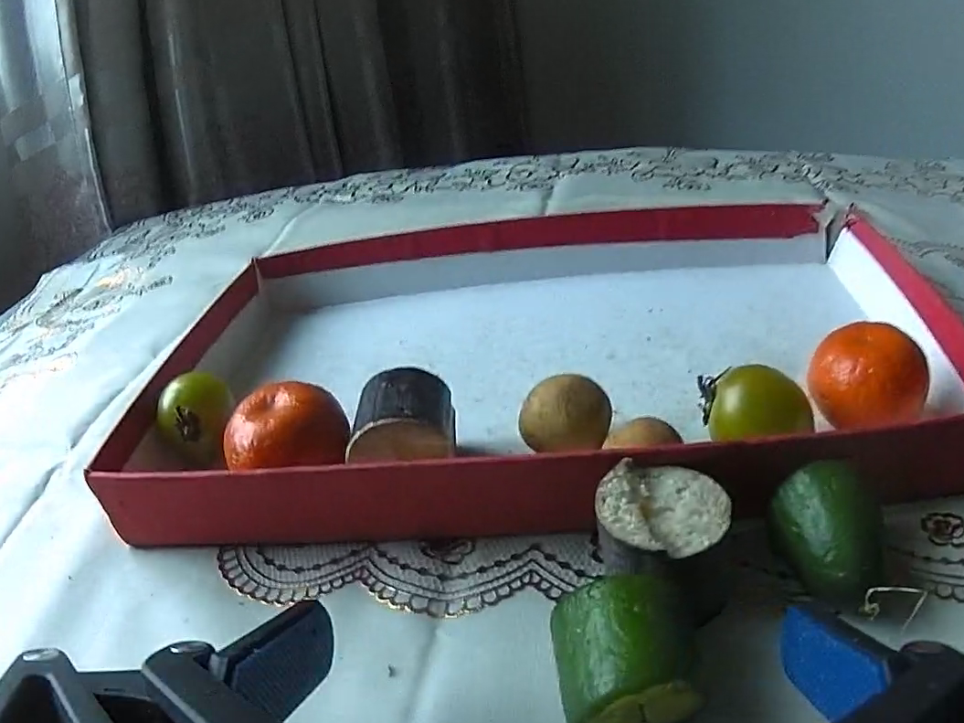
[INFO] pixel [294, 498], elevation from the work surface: 0.023 metres
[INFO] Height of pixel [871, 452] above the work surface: 0.026 metres
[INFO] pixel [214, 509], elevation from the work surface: 0.019 metres
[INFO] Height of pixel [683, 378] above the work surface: 0.000 metres
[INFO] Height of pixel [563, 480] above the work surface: 0.025 metres
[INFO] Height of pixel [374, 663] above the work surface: 0.000 metres
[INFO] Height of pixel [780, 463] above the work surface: 0.026 metres
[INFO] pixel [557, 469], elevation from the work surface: 0.030 metres
